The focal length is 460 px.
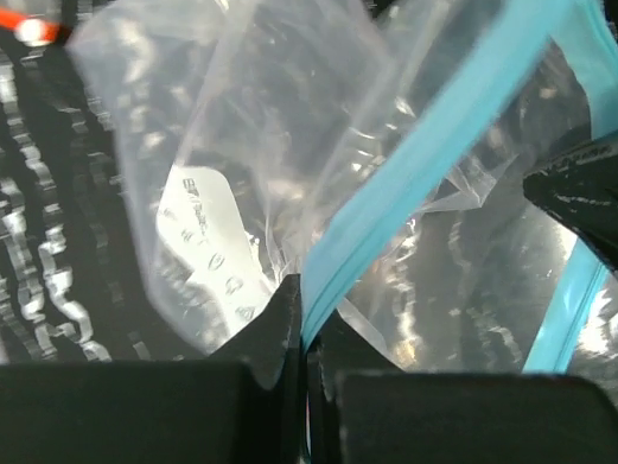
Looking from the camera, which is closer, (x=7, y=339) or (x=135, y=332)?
(x=135, y=332)

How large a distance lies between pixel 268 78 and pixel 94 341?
0.258m

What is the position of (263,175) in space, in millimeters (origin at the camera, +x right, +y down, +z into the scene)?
(-31, -39, 319)

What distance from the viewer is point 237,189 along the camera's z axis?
321 mm

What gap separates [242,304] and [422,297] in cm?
12.7

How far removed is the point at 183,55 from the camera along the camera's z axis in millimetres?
306

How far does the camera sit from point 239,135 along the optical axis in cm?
31.6

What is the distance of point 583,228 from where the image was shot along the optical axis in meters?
0.154

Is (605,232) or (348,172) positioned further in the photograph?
(348,172)

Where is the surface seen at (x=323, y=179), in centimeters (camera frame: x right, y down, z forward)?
(0.9, -3.4, 30.1)

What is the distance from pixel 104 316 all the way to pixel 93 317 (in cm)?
1.3

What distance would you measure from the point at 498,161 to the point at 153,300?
26.2 cm

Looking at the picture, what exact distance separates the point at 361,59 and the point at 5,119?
28.4 centimetres

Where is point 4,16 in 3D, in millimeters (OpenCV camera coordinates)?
(-221, -157, 334)

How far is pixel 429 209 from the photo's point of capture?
271mm

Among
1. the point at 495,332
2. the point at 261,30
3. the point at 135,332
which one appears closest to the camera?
the point at 495,332

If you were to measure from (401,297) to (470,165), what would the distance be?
9.0 centimetres

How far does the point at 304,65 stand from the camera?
29.7 centimetres

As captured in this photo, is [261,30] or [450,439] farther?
[261,30]

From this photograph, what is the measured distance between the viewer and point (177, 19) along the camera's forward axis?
0.987 ft

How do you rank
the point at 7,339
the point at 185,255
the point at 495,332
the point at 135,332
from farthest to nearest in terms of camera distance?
the point at 7,339 > the point at 135,332 > the point at 185,255 > the point at 495,332

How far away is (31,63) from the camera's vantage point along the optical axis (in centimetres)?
34.1

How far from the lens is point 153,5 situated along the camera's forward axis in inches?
11.77
